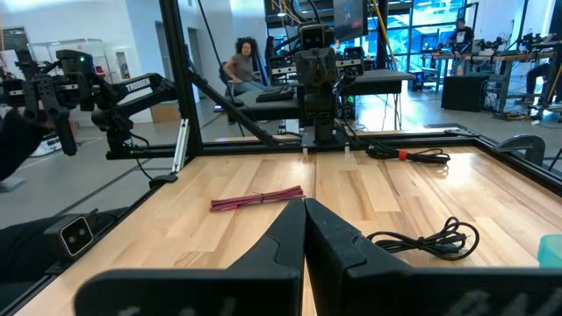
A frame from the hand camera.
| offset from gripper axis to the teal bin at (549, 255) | 23.0 cm right / 11.3 cm down |
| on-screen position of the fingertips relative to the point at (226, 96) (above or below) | below |
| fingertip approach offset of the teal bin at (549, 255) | 11.0 cm |
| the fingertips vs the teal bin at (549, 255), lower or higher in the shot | higher |
